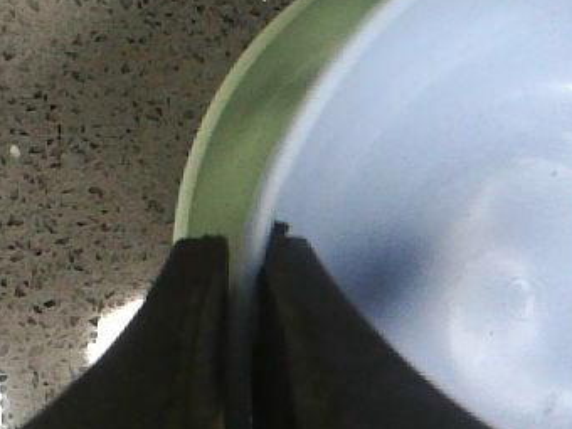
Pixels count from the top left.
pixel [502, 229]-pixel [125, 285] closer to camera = Pixel [502, 229]
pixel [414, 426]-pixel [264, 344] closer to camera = Pixel [414, 426]
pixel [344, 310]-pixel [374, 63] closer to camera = Pixel [344, 310]
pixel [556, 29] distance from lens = 14.7 centimetres
